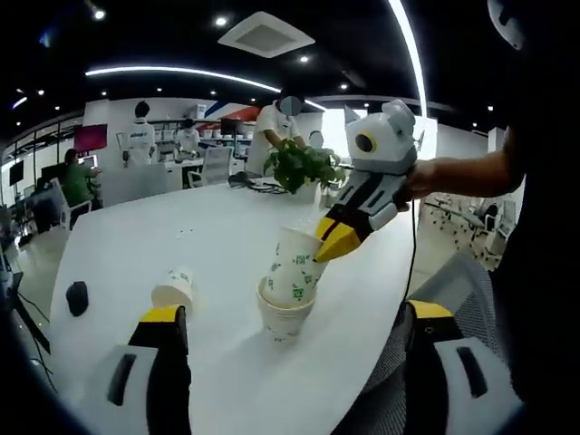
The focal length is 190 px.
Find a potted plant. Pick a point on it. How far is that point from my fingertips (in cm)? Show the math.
Where the fingertips would meet: pixel (290, 291), depth ≈ 12.4 cm
Potted plant: pixel (301, 167), depth ≈ 81.9 cm
Forward = object depth - fingertip depth = 81.9 - 12.4 = 69.5 cm
Right of the fingertips ≈ 3.4 cm
Down from the fingertips ≈ -26.8 cm
Total distance = sqrt(forward^2 + right^2 + down^2) = sqrt(69.5^2 + 3.4^2 + (-26.8)^2) = 74.6 cm
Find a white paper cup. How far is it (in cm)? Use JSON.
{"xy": [283, 322], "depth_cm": 20.3}
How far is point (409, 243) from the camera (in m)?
0.60
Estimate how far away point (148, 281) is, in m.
0.31
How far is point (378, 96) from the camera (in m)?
4.26
